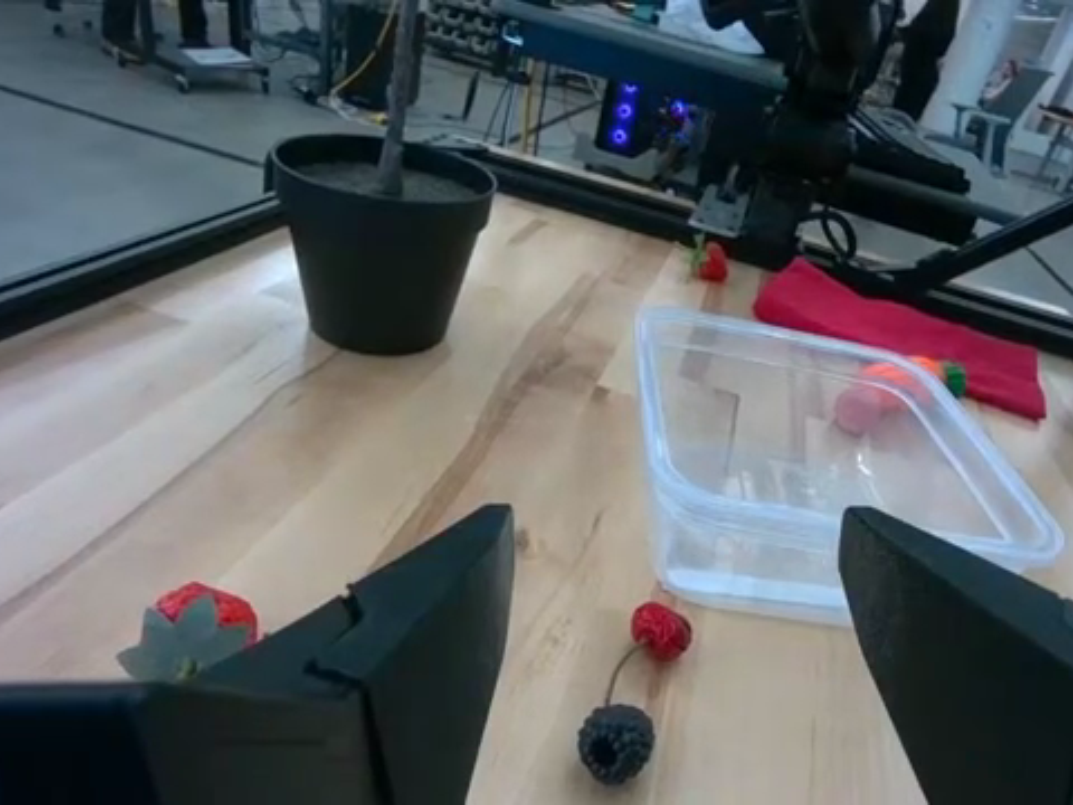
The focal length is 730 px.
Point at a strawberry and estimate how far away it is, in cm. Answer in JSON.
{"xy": [660, 631], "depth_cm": 27.3}
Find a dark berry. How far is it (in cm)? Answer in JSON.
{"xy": [613, 741], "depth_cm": 22.8}
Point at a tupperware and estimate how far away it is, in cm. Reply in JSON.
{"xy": [832, 484], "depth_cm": 40.1}
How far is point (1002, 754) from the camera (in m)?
0.070
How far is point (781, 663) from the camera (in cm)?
28.7
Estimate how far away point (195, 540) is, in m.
0.277
